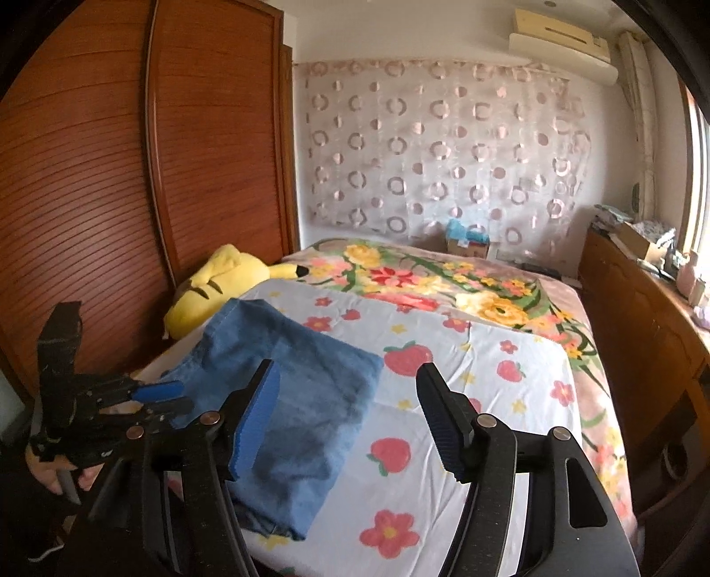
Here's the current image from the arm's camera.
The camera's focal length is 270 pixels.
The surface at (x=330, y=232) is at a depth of 239.0 centimeters.
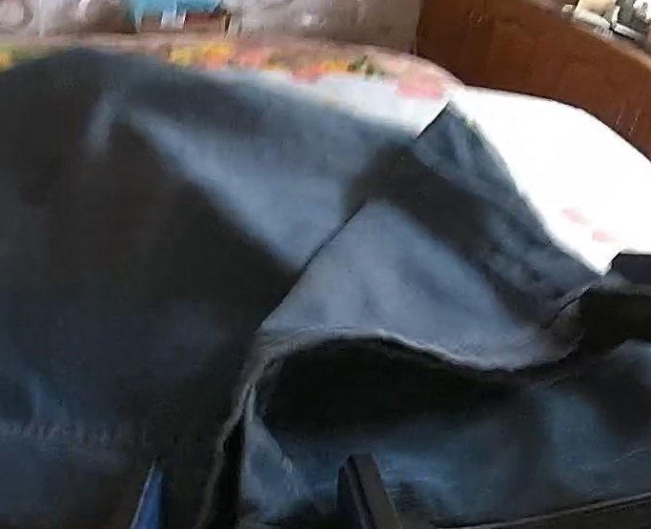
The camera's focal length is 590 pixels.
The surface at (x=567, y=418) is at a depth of 17.4 centimeters.
